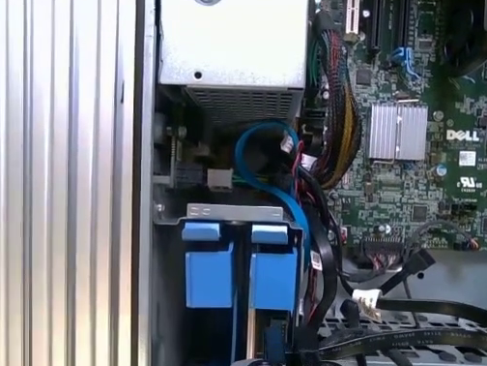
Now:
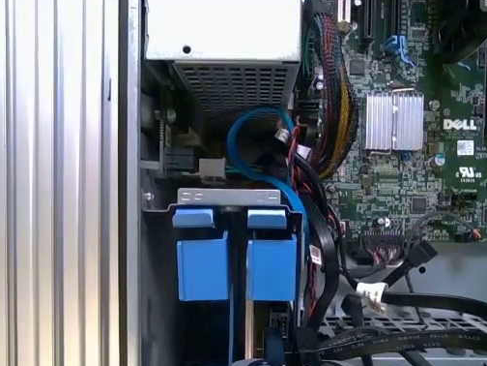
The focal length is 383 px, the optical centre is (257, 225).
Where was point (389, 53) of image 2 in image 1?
[396, 64]
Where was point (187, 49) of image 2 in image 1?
[199, 75]
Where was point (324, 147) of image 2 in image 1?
[327, 159]
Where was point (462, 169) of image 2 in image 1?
[463, 180]
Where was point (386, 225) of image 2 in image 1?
[387, 231]
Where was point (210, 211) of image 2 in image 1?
[216, 226]
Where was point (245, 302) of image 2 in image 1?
[248, 308]
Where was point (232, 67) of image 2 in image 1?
[240, 91]
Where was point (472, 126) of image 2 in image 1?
[474, 137]
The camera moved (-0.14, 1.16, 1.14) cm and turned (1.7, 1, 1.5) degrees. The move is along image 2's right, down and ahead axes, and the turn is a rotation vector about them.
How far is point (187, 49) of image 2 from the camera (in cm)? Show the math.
Same point in image 1: (199, 75)
Lens distortion: small
Without the rotation = (199, 75) rotated by (-1.7, -1, -1.5) degrees = (189, 89)
Parallax in y = 89 - 49 = 40 px
Pixels from centre = 89 - 225 = -136 px
Depth = (focal length * move down - pixels from centre * move ahead) / parallax = (383 * 1.16 - (-136) * 1.14) / 40 = (444.28 - (-155.04)) / 40 = 599.32 / 40 = 15.0 cm
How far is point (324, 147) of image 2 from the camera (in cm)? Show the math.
Same point in image 1: (327, 159)
Lens distortion: small
Without the rotation = (327, 159) rotated by (-1.7, -1, -1.5) degrees = (318, 169)
Parallax in y = 169 - 147 = 22 px
Pixels from centre = 169 - 225 = -56 px
Depth = (focal length * move down - pixels from centre * move ahead) / parallax = (383 * 1.16 - (-56) * 1.14) / 22 = (444.28 - (-63.84)) / 22 = 508.12 / 22 = 23.1 cm
